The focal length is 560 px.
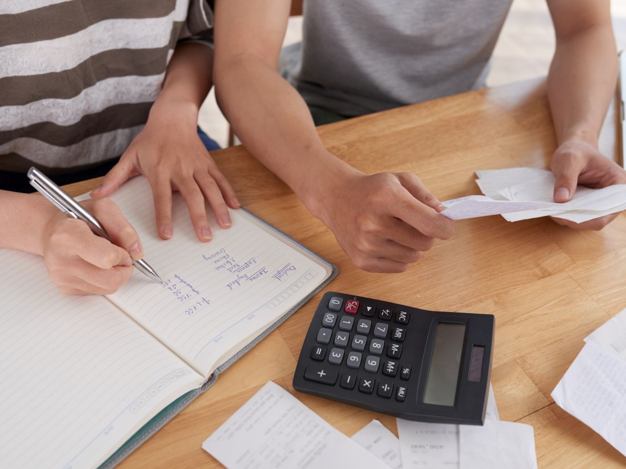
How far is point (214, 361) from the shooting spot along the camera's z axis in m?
0.53

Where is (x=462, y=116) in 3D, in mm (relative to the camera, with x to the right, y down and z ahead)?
(234, -184, 872)

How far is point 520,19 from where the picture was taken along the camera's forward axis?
106 inches

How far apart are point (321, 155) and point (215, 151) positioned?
190mm

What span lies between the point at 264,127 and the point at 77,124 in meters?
0.31

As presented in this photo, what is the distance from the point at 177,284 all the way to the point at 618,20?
2734mm

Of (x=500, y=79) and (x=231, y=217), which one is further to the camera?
(x=500, y=79)

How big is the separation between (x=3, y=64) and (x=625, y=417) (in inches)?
32.0

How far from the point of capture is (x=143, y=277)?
61 cm

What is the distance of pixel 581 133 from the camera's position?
0.78 m

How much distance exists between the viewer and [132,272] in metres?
0.61

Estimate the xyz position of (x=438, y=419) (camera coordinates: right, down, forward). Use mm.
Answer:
(108, 159, 481)

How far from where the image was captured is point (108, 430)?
47cm

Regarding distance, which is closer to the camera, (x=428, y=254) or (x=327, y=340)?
(x=327, y=340)

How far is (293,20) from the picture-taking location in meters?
2.61

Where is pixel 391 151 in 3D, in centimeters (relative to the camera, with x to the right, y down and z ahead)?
(11, -12, 81)

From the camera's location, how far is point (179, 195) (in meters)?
0.73

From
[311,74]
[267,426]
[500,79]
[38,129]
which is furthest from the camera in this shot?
[500,79]

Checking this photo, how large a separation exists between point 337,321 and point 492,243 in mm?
240

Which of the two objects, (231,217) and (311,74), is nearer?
(231,217)

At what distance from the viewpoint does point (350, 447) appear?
48 cm

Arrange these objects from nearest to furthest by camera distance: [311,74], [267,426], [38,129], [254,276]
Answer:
1. [267,426]
2. [254,276]
3. [38,129]
4. [311,74]

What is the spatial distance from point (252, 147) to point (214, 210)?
136 mm
